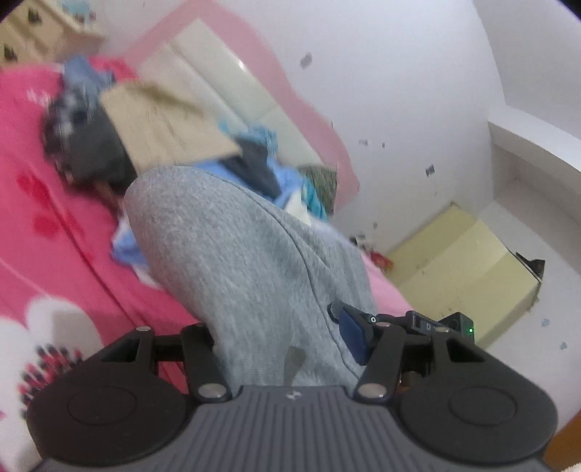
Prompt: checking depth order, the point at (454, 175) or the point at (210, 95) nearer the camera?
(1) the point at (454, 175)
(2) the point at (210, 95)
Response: 2

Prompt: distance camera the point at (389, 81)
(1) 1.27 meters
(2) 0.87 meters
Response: 1

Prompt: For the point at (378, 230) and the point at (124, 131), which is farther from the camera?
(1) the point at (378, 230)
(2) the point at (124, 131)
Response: 1

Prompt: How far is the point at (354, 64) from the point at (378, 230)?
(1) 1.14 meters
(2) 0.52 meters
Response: 1

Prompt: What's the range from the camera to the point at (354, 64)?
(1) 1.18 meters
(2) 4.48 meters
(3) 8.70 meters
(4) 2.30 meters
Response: 1

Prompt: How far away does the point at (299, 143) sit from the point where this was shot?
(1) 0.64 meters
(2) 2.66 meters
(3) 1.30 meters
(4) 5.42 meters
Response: 3

